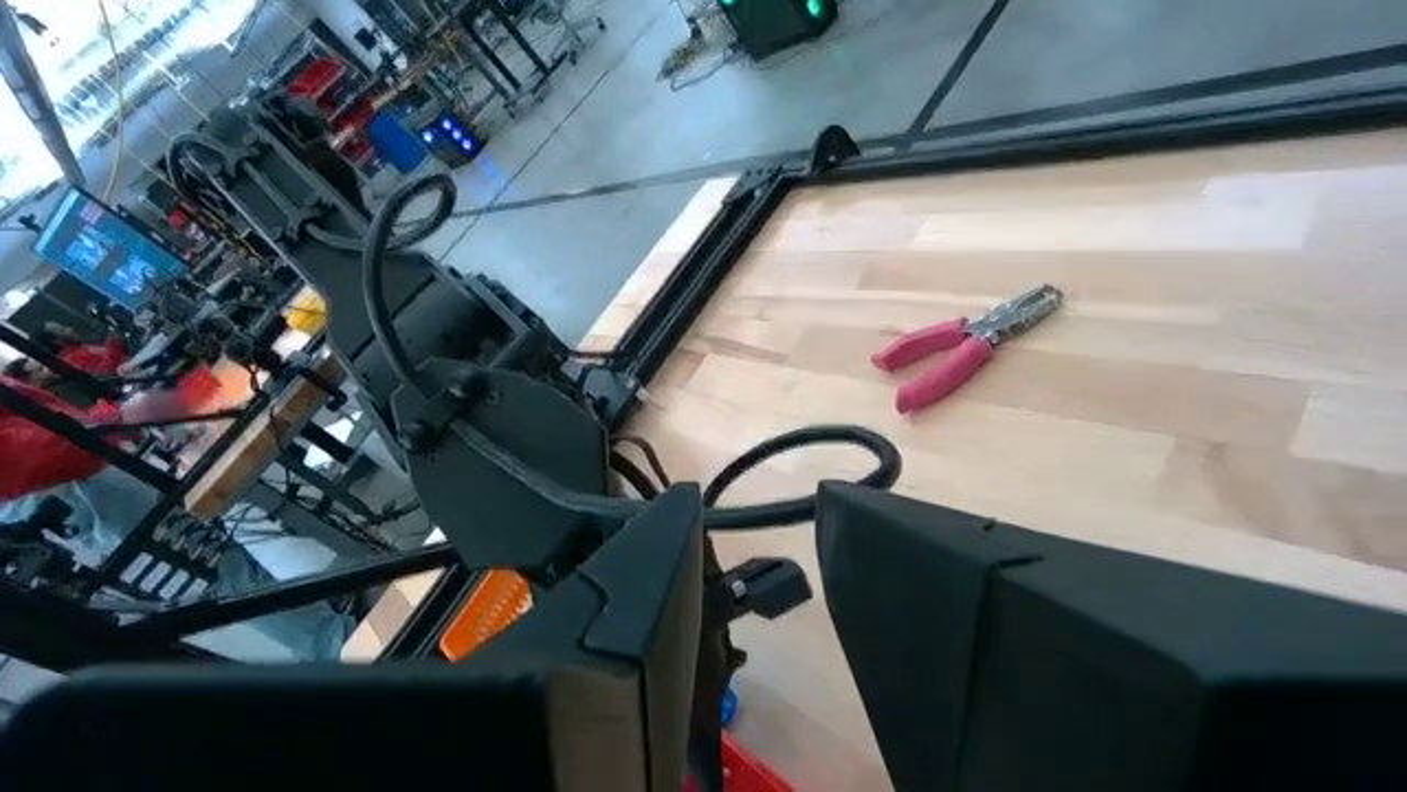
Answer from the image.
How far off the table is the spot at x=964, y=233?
Approx. 0 mm.
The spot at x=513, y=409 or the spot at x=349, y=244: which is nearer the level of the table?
The spot at x=513, y=409.
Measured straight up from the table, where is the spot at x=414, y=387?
Approx. 297 mm.
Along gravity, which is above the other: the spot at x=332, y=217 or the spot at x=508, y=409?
The spot at x=332, y=217.
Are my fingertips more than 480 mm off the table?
No.
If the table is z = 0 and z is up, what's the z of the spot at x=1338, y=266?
Approx. 0 mm.
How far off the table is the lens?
Approx. 386 mm.
